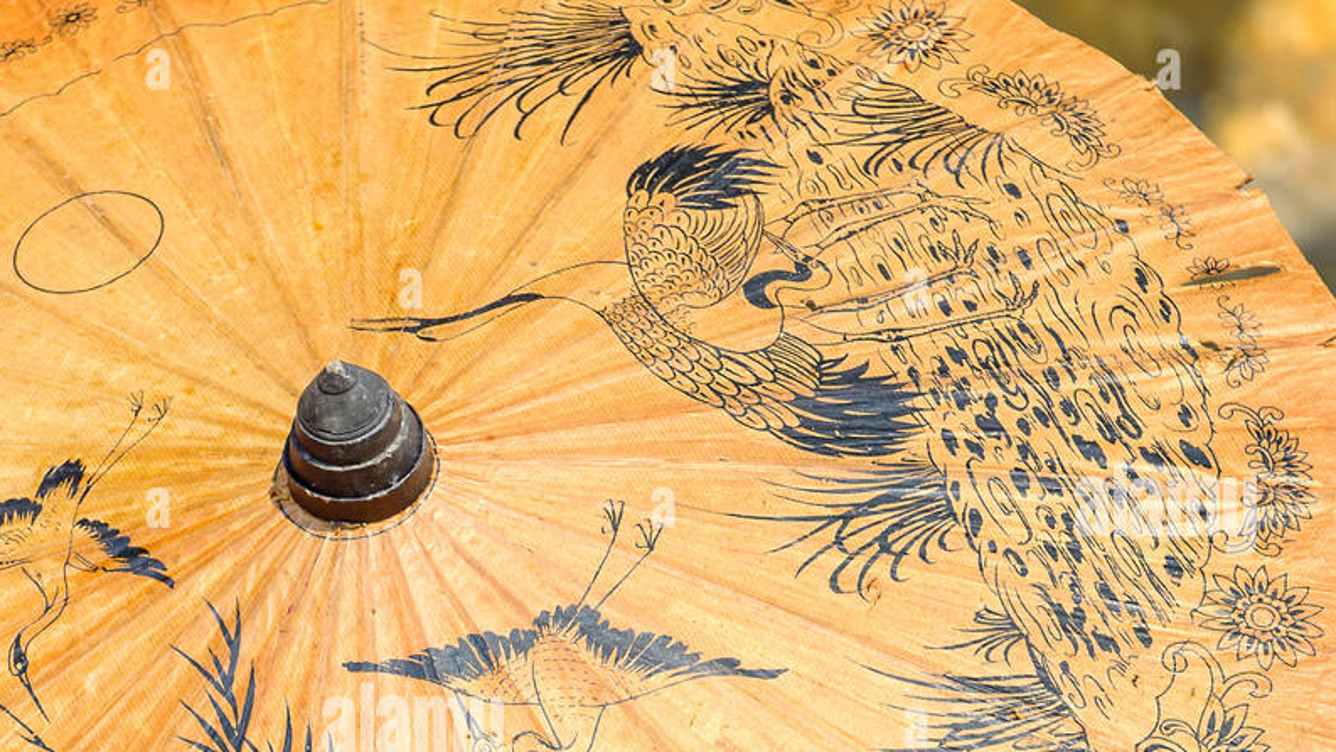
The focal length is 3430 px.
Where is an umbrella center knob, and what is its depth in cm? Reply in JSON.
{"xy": [356, 447], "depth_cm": 139.4}
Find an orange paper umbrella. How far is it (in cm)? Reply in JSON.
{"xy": [408, 651], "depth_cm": 140.2}
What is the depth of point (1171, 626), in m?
1.44
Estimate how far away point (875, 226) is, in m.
1.53
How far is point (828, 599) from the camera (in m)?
1.42
